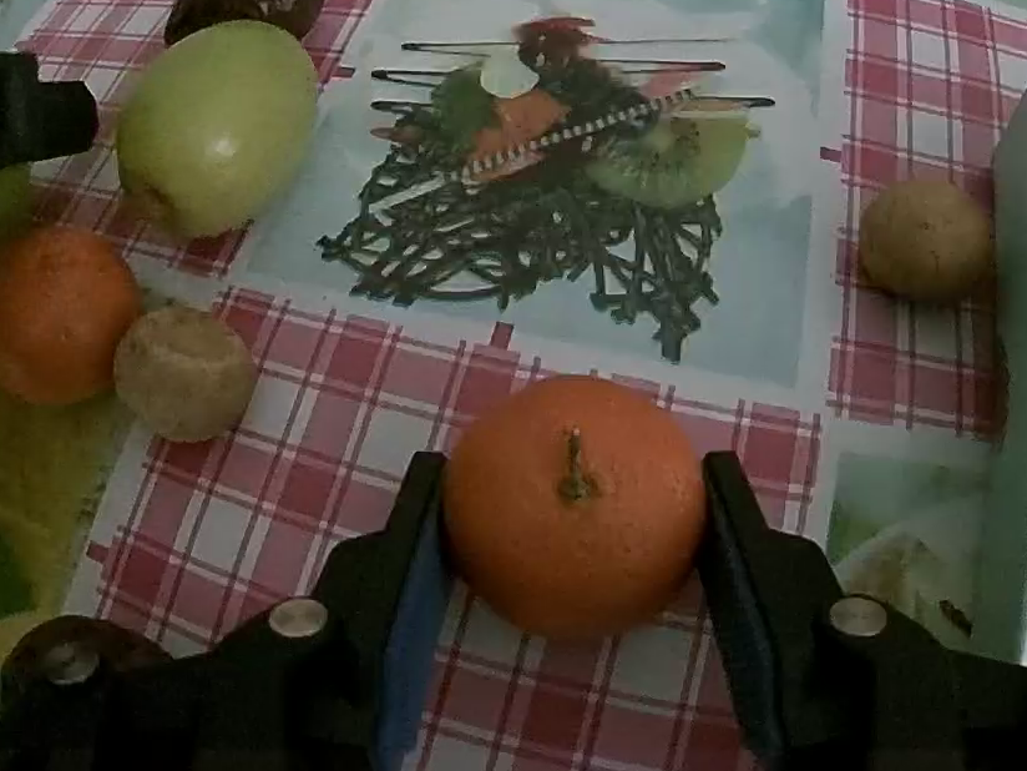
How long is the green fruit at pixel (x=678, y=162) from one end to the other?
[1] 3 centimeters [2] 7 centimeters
[1]
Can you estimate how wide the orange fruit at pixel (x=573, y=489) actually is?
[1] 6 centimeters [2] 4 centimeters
[2]
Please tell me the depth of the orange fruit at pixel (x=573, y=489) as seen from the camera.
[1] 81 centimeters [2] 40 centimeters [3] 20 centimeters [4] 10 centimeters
[4]
